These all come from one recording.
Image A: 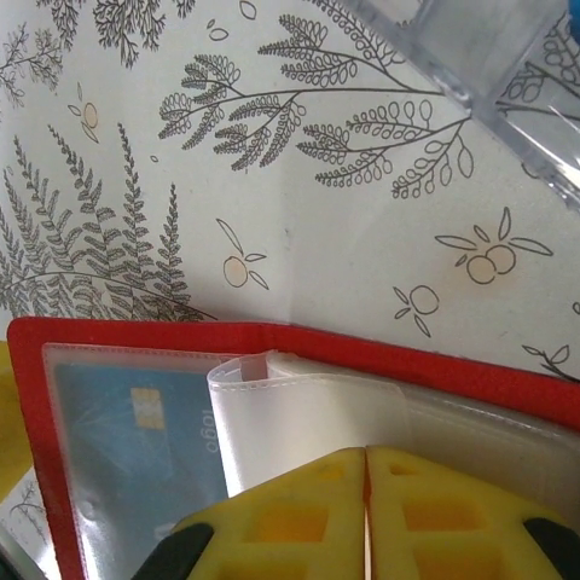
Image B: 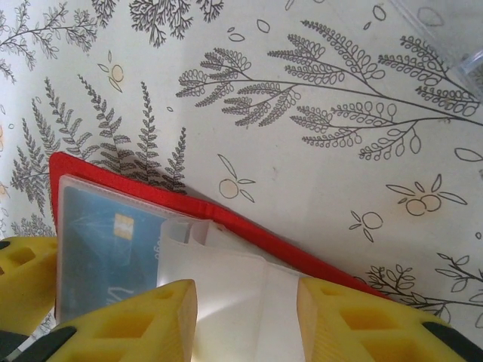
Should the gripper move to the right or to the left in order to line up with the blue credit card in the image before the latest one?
left
